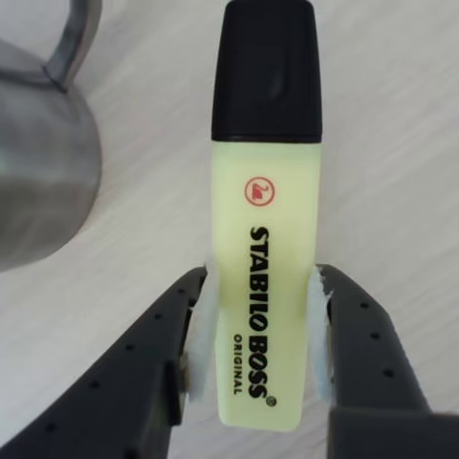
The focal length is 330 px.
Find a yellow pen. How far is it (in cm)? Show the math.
Position in the image: (265, 191)
Edge pixels: (213, 215), (316, 215)
Size in the image = 316 − 213 = 103 px
Real size ≈ 3.6 cm
Depth = focal length × real size / size in the image = 330 × 3.6 / 103 = 11.5 cm
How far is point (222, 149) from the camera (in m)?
0.110
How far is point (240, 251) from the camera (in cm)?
11.7
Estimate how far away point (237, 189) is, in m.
0.112
